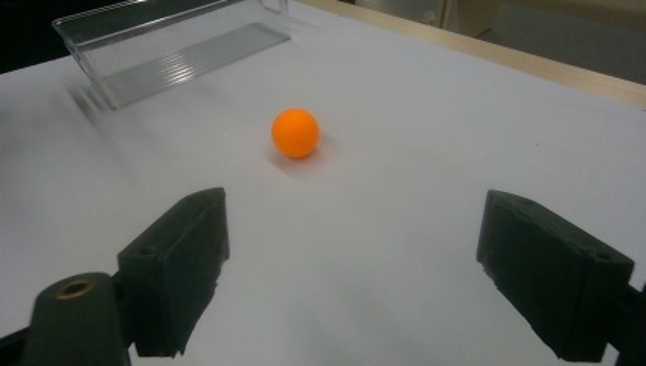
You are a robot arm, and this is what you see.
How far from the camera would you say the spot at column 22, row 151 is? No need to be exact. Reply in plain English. Along the camera's viewing axis, the spot at column 22, row 151 is 32 cm out.
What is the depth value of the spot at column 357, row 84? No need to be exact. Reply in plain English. The spot at column 357, row 84 appears at a camera distance of 37 cm.
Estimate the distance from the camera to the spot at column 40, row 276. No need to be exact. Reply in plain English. The camera depth at the spot at column 40, row 276 is 22 cm.
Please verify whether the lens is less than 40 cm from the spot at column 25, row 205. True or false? true
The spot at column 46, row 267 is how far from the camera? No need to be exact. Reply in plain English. The z-distance from the camera to the spot at column 46, row 267 is 23 cm.
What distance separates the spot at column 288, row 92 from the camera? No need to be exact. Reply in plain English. The z-distance from the camera to the spot at column 288, row 92 is 37 cm.
